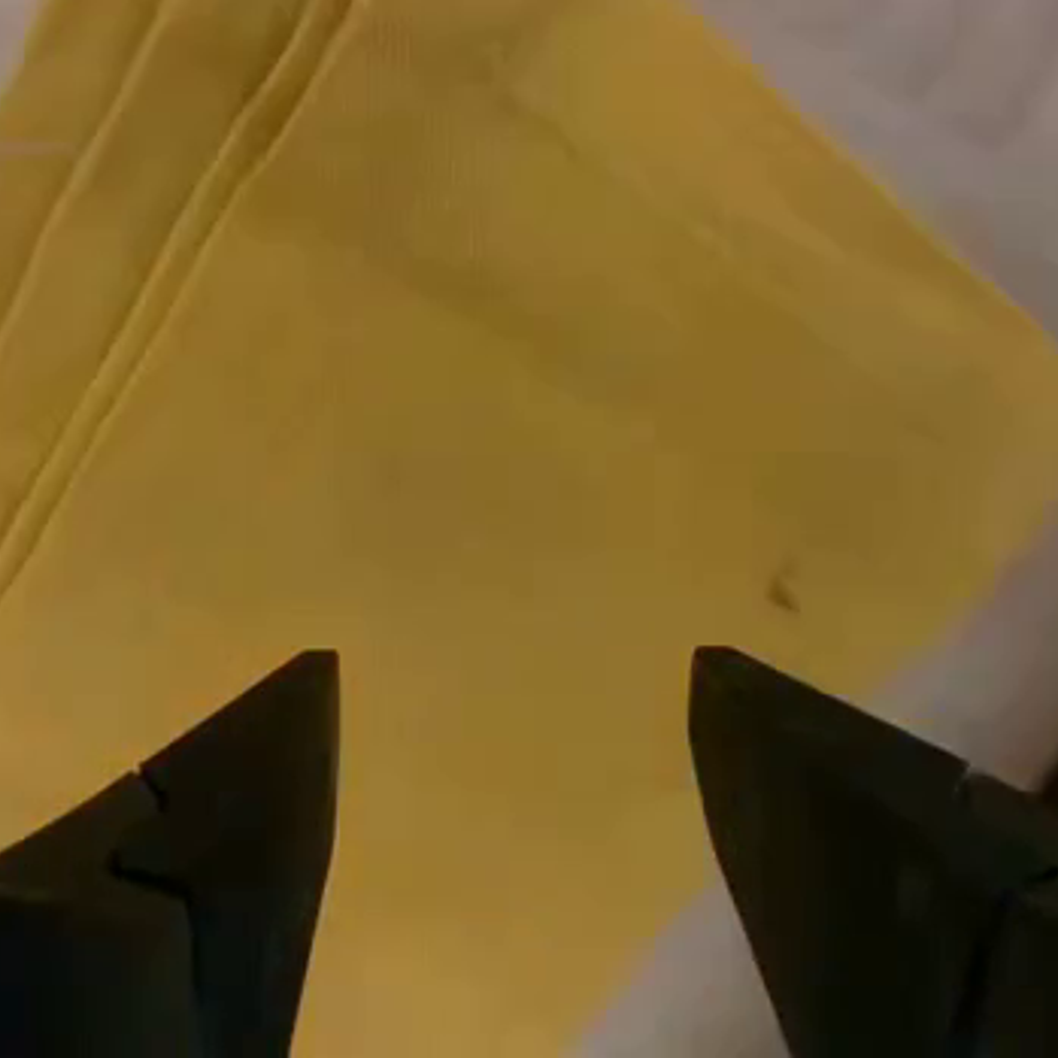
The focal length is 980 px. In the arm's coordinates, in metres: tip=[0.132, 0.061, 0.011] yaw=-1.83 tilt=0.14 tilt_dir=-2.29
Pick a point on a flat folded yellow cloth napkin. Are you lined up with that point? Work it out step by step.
Flat folded yellow cloth napkin: pixel (444, 456)
Going straight down, the gripper lands at: (478, 597)
Gap right in the image ≈ -0.004 m
Gap up in the image ≈ 0.020 m
Image right, in the arm's axes = (cos(yaw), sin(yaw)) = (cos(-1.83), sin(-1.83)) = (-0.256, -0.967)
Image up, in the arm's axes = (-sin(yaw), cos(yaw)) = (0.967, -0.256)
Move = gap right × image right + gap up × image up = -0.004 × (-0.256, -0.967) + 0.020 × (0.967, -0.256) = (0.020, -0.001) m
Target = tip + move = (0.132, 0.061) + (0.020, -0.001) = (0.152, 0.060) m
Distance to move = √(0.020² + (-0.001)²) = 0.02002 m
Lined up (within 0.02 m)? 0.02002 ≥ 0.02, so no
